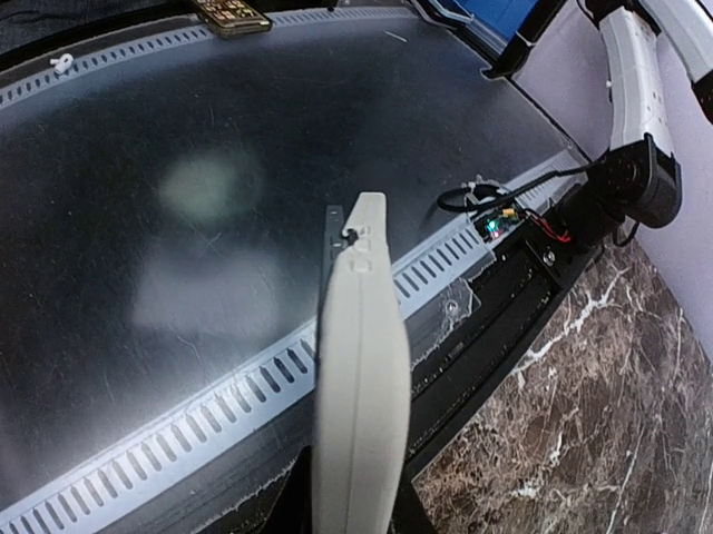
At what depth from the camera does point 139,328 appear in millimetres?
213

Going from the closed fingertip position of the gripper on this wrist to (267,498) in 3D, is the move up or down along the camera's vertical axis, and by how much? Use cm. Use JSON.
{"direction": "down", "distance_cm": 8.2}

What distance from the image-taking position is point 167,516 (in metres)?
0.168

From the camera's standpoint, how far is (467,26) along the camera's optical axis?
574 mm

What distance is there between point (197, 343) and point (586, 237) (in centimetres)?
39.2

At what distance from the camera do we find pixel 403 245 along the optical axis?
305 mm

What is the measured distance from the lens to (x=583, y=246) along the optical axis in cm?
37.2

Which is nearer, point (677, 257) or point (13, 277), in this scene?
point (13, 277)

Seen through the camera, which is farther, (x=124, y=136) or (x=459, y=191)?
(x=459, y=191)

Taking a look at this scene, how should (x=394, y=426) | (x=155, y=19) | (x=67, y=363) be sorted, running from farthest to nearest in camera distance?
(x=155, y=19)
(x=67, y=363)
(x=394, y=426)

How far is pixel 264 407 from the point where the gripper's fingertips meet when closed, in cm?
13.7

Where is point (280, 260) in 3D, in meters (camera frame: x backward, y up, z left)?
(-0.265, 0.005, 0.046)

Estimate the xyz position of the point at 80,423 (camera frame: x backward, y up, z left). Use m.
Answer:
(-0.174, -0.091, 0.156)

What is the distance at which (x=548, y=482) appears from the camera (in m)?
0.247

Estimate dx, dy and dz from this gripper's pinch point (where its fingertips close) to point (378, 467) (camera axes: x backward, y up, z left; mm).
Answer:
(51, 27, -4)

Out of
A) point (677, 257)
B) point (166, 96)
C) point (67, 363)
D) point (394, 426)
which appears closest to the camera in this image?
point (394, 426)

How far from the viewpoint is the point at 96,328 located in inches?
7.97

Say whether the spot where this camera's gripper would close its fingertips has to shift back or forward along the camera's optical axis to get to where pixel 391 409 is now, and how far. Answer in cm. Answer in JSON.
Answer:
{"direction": "back", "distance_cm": 5.1}

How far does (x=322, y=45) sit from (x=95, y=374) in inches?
16.68

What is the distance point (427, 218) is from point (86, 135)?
309 mm

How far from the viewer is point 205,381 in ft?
0.697

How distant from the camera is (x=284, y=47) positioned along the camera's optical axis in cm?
38.9

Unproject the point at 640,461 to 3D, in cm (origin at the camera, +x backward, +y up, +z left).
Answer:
(-28.3, -20.4, -31.0)

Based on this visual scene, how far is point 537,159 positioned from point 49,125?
0.553 m

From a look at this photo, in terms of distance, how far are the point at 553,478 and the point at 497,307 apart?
15.7cm

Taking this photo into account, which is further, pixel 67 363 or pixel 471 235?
pixel 471 235

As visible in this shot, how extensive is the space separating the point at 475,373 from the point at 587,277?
215mm
